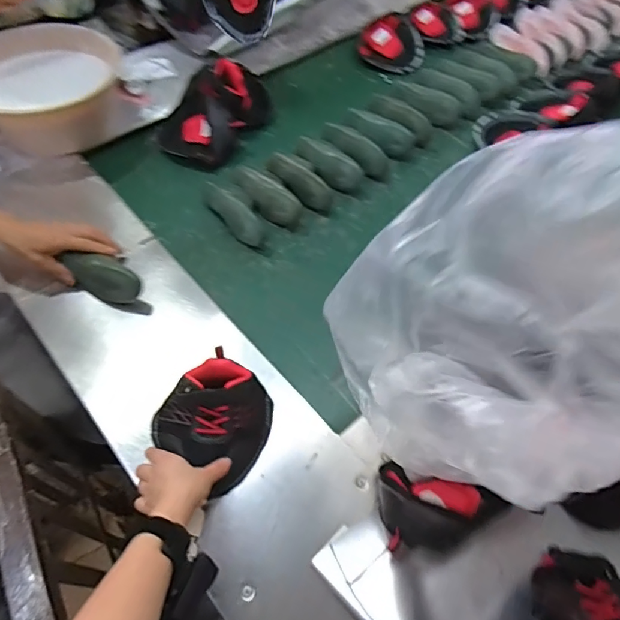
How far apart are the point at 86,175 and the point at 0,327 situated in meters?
0.324

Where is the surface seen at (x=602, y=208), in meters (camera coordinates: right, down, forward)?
(0.177, -0.061, 0.287)

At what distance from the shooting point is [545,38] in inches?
49.79

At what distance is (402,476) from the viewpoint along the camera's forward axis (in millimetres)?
606

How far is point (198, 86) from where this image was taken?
100.3cm

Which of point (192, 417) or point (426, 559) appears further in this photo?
point (192, 417)

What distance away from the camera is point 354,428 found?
67.2 centimetres

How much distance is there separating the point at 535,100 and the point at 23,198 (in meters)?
1.164

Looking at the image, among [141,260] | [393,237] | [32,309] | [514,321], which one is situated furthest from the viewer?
[141,260]

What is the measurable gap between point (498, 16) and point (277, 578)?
4.883 ft

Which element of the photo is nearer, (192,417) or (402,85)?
(192,417)

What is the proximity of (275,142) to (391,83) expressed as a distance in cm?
36.3

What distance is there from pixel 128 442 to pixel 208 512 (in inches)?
6.10

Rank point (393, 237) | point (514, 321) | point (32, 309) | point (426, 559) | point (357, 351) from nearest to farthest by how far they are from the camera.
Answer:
point (514, 321)
point (393, 237)
point (357, 351)
point (426, 559)
point (32, 309)

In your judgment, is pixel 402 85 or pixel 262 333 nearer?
pixel 262 333

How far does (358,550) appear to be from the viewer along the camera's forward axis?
57.3 centimetres

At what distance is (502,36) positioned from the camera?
1290 millimetres

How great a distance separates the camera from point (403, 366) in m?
0.403

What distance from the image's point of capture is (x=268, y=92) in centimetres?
109.7

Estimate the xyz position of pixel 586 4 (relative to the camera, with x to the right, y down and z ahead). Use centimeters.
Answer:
(80.1, -88.6, 137.6)

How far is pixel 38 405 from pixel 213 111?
65.6 cm

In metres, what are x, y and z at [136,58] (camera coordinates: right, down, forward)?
(-0.414, -0.600, 1.132)

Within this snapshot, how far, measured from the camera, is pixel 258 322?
2.625 feet
